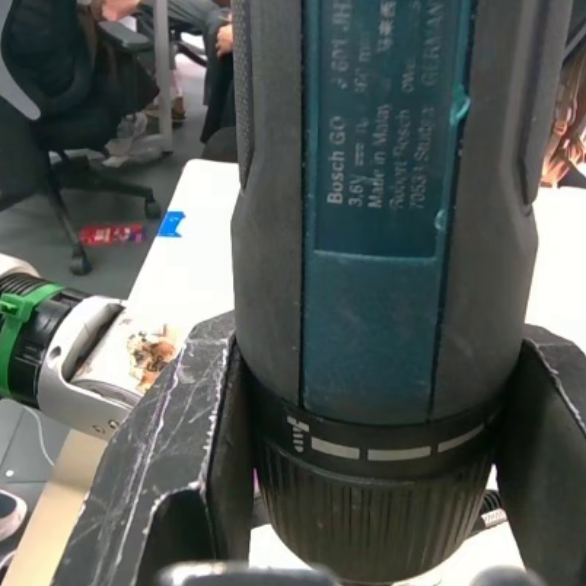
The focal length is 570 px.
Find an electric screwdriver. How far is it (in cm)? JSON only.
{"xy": [401, 56], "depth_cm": 5.5}
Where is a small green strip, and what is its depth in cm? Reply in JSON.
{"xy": [15, 306], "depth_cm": 24.0}
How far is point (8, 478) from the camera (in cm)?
100.3
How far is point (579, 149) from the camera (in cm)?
121.5
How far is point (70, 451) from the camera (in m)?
0.30
